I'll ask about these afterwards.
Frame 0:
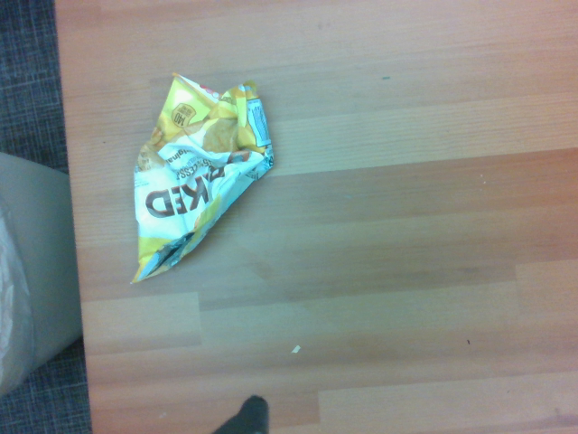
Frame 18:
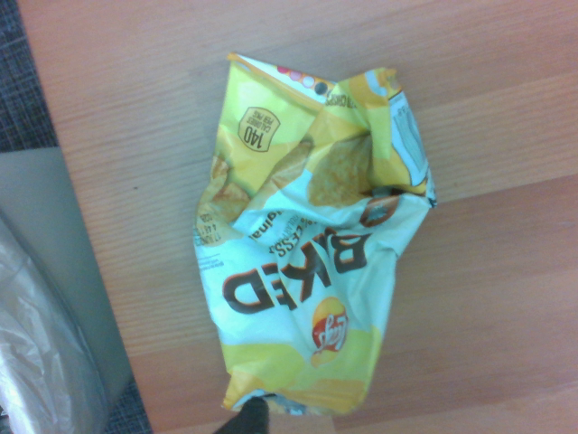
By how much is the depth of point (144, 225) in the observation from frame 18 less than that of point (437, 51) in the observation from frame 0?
6.8 in.

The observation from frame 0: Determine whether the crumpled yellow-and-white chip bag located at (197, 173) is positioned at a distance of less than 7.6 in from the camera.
No.

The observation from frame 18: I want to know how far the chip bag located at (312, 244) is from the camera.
9.1 in.

